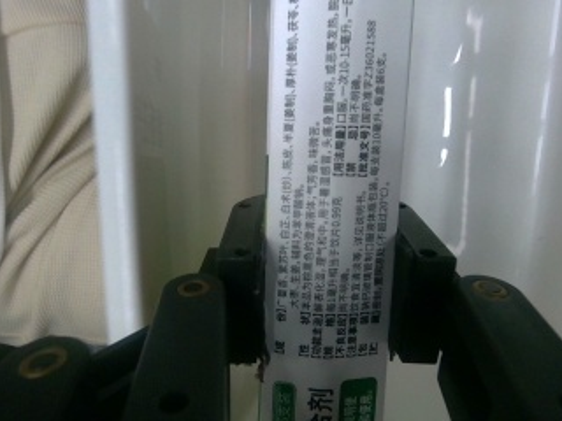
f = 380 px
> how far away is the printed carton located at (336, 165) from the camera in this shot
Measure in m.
0.082
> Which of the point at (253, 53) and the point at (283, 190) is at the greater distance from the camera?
point at (253, 53)
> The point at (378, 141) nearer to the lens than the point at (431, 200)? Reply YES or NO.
YES
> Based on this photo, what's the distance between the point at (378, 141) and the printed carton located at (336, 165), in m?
0.010
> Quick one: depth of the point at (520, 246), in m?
0.206
